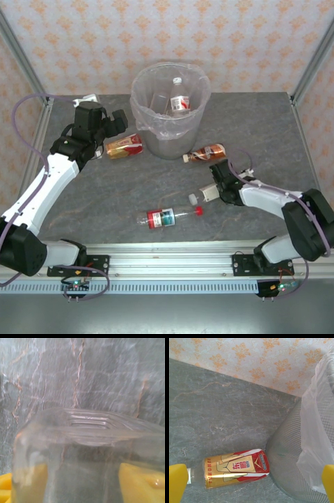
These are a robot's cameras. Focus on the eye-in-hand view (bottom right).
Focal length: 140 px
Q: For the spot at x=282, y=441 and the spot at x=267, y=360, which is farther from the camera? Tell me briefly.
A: Farther: the spot at x=267, y=360
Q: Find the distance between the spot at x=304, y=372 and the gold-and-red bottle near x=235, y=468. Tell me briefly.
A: Approximately 385 mm.
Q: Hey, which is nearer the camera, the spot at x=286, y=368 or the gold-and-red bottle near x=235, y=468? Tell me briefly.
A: Closer: the gold-and-red bottle near x=235, y=468
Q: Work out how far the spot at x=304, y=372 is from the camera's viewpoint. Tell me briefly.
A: 460 mm.
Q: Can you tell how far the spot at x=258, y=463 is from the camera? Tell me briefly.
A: It's 299 mm away.
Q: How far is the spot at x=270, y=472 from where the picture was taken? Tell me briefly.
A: Somewhere near 352 mm.
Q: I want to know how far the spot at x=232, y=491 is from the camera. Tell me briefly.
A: Looks like 315 mm.
